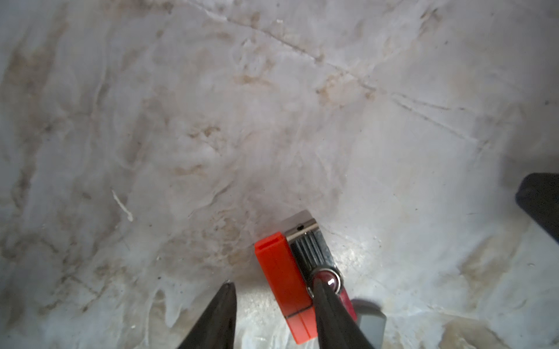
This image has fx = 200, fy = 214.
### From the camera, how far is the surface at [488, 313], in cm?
10.9 cm

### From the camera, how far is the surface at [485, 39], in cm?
9.6 cm

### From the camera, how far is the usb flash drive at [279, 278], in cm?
9.7 cm

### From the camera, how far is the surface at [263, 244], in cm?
9.8 cm

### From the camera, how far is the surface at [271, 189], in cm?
10.1 cm

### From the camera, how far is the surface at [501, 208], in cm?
10.4 cm

